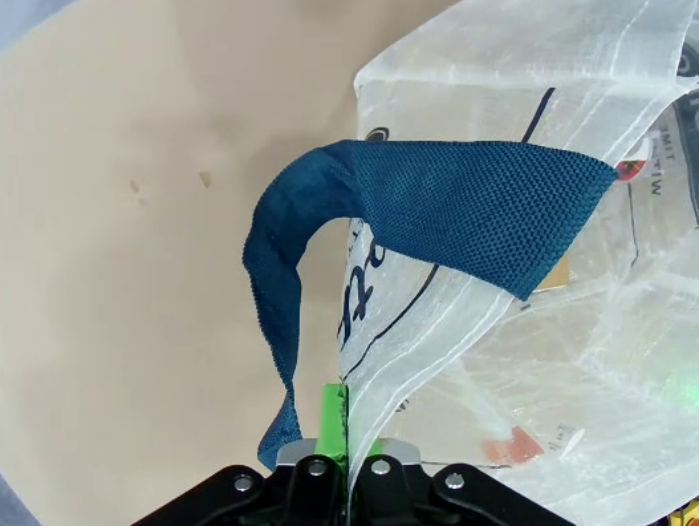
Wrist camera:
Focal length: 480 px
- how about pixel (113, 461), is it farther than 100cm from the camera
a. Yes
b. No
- b.
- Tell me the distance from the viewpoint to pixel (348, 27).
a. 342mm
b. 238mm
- a.
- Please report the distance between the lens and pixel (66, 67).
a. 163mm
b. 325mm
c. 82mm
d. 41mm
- b.
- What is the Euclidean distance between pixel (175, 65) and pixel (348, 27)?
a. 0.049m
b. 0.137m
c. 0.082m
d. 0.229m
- b.
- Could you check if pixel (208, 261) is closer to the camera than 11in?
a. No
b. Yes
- a.
